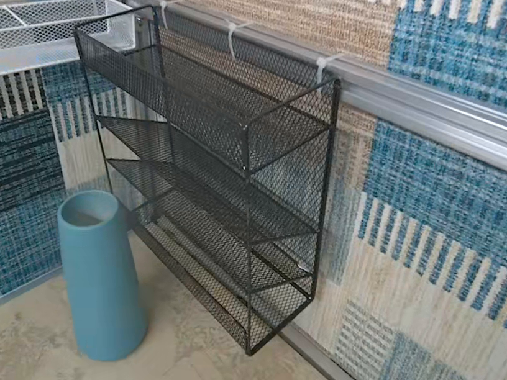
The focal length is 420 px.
If I poke the plain blue cylinder vase on its left side, will it slide toward the centre of the photo?

Yes

Would the plain blue cylinder vase have to move rightward in the picture to reach its centre?

Yes

